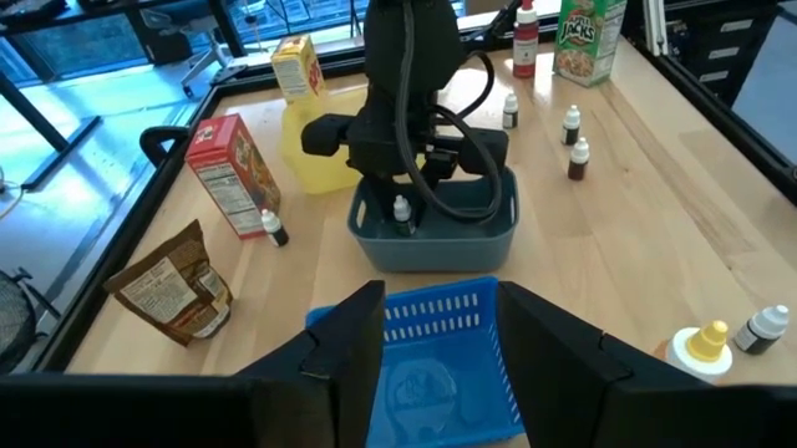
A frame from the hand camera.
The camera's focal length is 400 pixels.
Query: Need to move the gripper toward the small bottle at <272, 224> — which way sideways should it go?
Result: left
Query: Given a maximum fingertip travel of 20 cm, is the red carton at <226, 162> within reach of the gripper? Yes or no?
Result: no
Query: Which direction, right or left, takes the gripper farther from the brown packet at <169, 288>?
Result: right
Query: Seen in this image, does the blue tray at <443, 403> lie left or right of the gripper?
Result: right
